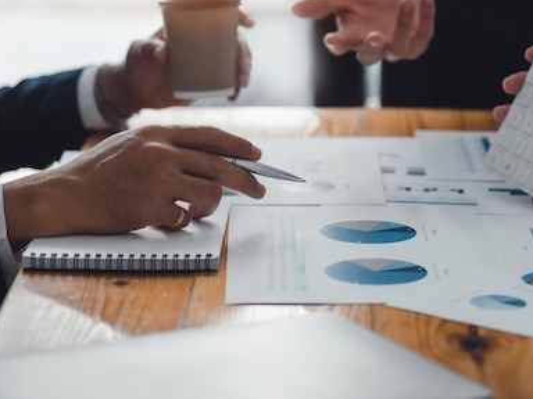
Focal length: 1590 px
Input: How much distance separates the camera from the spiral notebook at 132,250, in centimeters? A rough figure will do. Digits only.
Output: 133
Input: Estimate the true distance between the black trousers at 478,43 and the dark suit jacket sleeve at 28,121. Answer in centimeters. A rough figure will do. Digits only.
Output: 60
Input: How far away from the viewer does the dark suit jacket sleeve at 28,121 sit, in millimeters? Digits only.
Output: 1762
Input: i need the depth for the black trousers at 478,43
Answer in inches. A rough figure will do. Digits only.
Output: 81
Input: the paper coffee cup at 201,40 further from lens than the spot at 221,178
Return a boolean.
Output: true
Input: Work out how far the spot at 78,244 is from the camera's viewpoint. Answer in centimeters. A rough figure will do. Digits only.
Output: 134
